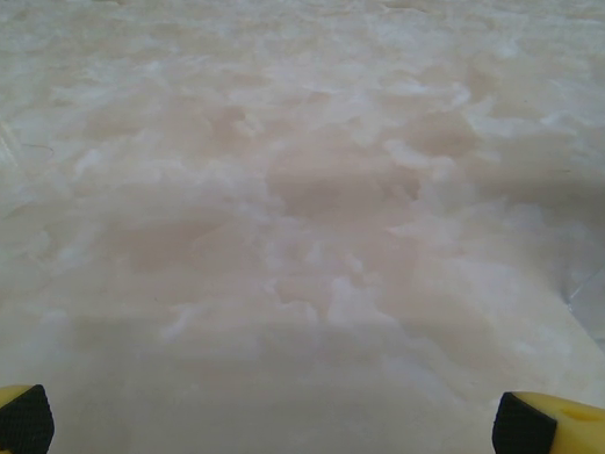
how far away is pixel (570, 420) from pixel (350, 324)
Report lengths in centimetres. 9.6
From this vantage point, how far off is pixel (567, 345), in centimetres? 16.8
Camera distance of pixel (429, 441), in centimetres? 14.4
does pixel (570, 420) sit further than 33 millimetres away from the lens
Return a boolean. True
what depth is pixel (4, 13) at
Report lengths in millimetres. 315
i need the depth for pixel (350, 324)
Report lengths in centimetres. 16.9
